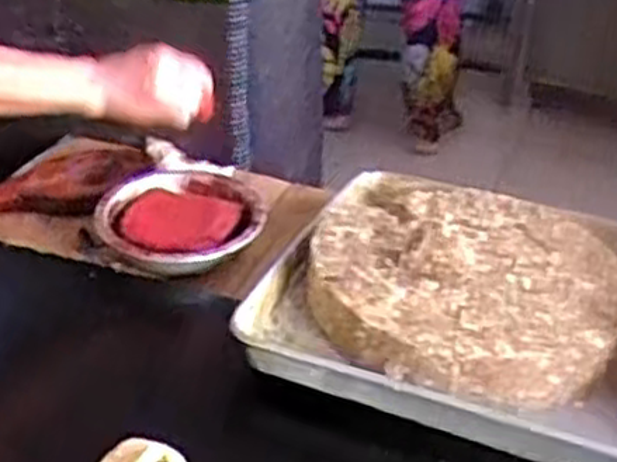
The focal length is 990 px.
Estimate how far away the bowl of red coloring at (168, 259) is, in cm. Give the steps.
Opposite edges: (91, 222), (265, 222)
Actual span: about 19.9 cm
Span in pixels = 265 - 91 = 174 px
Depth = focal length * actual span / span in pixels = 990 * 19.9 / 174 = 113.2 cm
